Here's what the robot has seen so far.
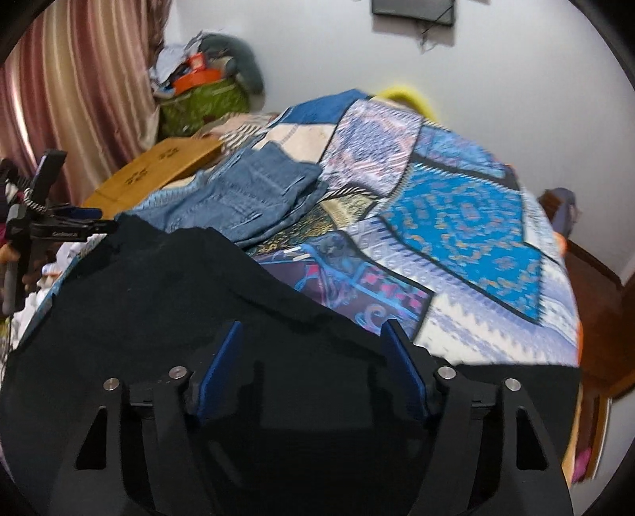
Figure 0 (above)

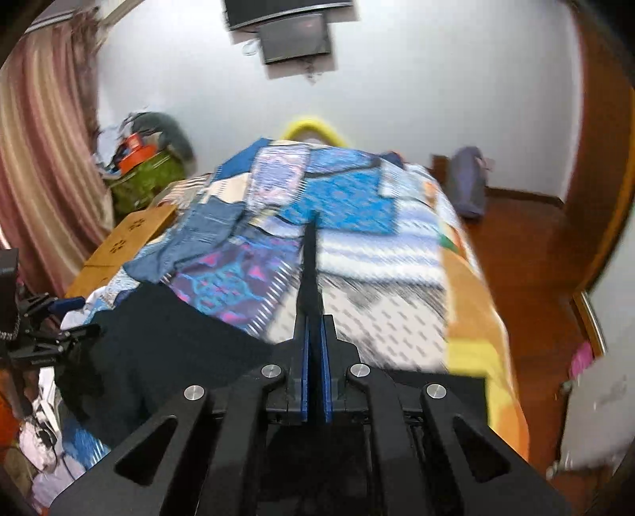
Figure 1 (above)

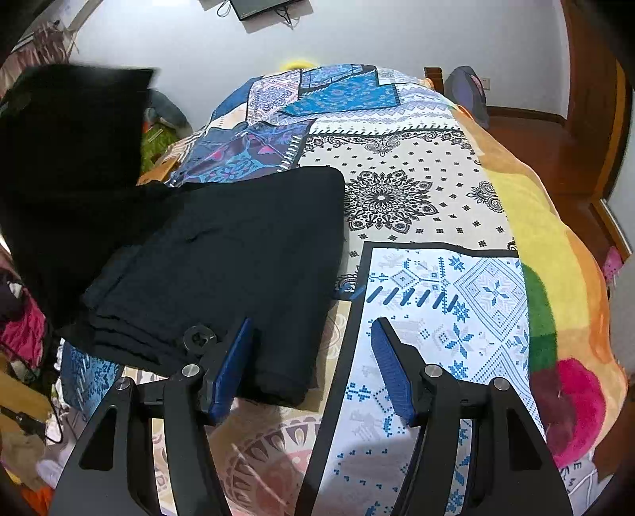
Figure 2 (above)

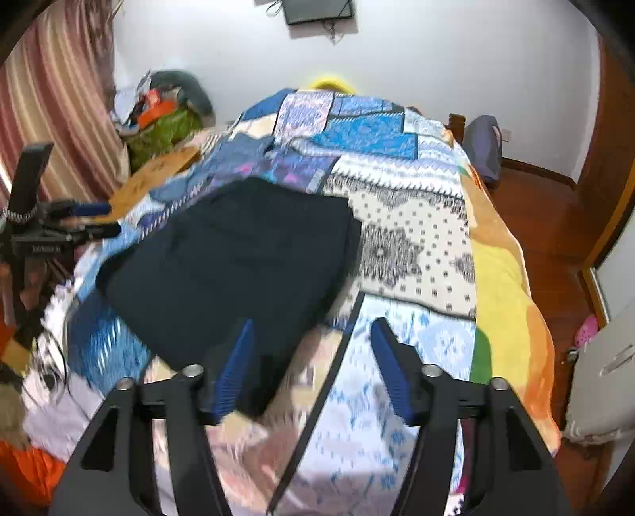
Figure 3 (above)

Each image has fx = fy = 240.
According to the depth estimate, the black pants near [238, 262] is 0.232 meters from the camera.
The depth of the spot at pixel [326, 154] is 0.434 meters.
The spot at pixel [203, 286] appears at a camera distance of 0.210 meters.
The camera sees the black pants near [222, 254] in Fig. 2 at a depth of 0.167 meters.
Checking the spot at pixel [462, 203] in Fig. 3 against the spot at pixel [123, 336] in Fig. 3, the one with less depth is the spot at pixel [123, 336] in Fig. 3.
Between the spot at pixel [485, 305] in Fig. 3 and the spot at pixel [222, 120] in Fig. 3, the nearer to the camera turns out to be the spot at pixel [485, 305] in Fig. 3.
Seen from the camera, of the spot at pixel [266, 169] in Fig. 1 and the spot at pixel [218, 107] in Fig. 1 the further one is the spot at pixel [218, 107] in Fig. 1.
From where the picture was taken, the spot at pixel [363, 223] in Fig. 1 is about 0.465 meters away.
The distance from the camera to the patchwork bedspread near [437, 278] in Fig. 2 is 0.147 meters.
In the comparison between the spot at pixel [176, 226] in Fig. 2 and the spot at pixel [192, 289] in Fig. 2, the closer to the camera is the spot at pixel [192, 289] in Fig. 2.
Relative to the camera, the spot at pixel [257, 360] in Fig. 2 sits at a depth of 0.110 meters.
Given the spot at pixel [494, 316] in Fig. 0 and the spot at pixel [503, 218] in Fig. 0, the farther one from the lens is the spot at pixel [503, 218] in Fig. 0.
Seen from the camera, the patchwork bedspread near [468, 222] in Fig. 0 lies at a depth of 0.278 meters.
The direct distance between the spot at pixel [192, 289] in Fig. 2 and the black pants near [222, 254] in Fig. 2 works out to 0.033 meters.
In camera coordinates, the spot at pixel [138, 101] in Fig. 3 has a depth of 1.209 meters.
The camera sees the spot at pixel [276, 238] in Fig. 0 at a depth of 0.308 meters.
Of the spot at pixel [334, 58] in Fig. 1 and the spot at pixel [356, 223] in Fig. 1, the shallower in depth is the spot at pixel [356, 223] in Fig. 1.
